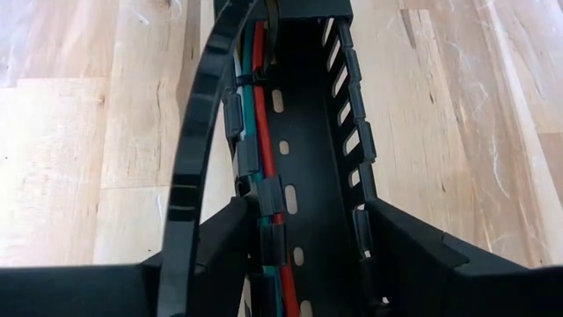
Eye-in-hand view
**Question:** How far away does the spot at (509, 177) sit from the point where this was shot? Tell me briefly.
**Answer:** 14 cm or so.

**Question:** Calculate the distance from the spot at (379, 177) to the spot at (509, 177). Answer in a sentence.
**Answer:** My estimate is 7 cm.

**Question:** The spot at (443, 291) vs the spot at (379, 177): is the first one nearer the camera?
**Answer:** Yes.

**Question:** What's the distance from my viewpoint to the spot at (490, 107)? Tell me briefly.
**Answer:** Somewhere near 15 cm.

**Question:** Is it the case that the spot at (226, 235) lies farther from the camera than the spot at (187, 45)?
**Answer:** No.

